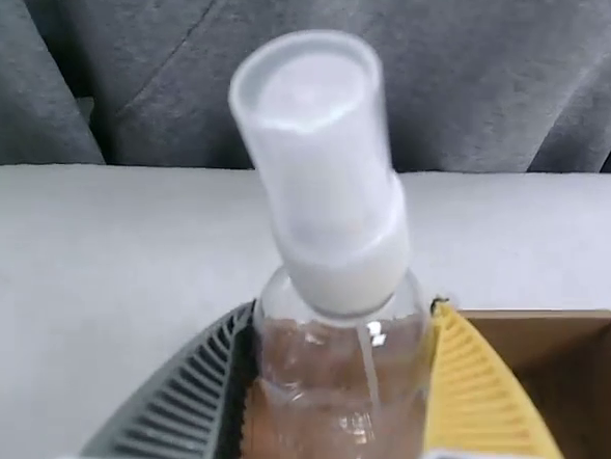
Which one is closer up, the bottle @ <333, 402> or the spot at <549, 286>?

The bottle @ <333, 402>

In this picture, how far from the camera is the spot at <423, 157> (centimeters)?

About 35.9 cm

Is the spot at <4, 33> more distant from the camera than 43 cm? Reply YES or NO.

NO

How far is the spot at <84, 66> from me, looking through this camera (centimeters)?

About 33.3 cm

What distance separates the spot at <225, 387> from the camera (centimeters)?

About 9.8 cm

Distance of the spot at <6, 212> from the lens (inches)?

About 11.7 in

